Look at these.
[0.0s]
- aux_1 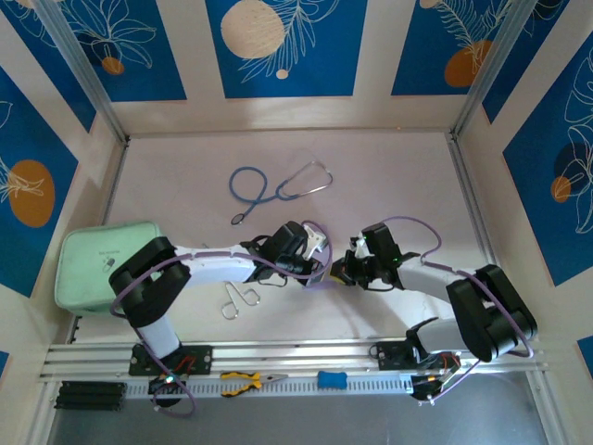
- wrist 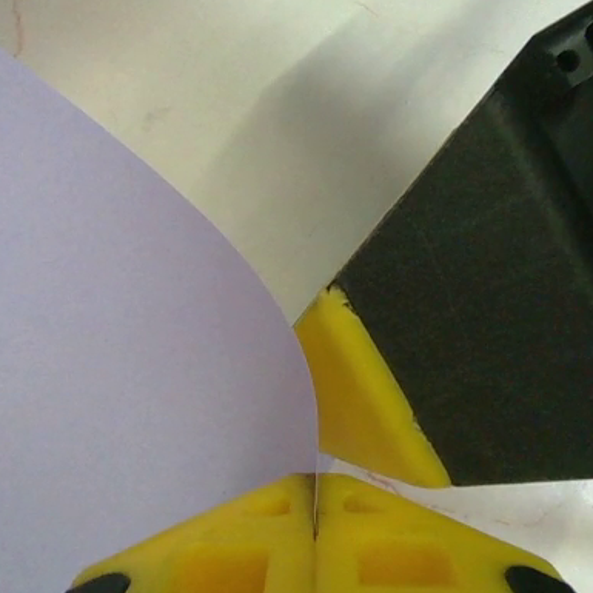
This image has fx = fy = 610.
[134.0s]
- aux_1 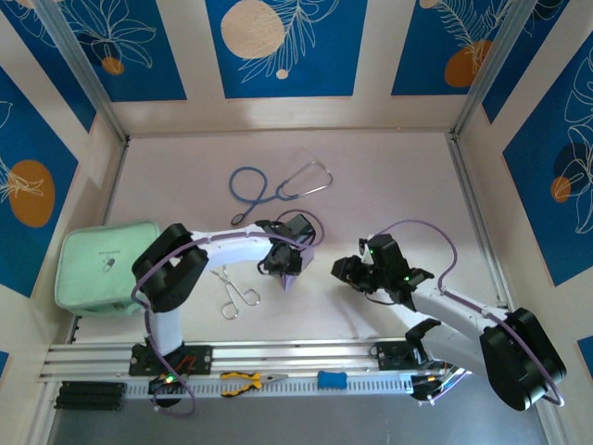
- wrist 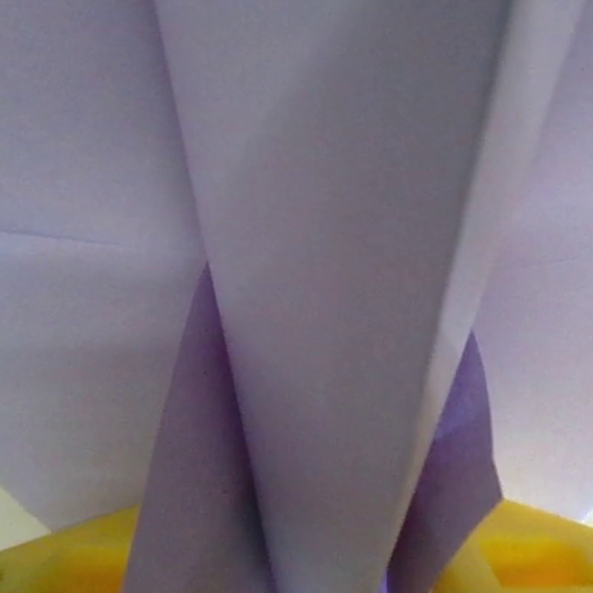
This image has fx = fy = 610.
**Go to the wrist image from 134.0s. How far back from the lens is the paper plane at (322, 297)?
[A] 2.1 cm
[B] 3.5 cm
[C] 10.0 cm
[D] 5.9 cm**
D

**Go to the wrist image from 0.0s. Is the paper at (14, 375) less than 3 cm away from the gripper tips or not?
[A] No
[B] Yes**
A

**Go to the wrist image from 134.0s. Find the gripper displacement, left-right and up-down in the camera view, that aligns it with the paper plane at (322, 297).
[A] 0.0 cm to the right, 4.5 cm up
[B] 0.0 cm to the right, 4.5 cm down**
A

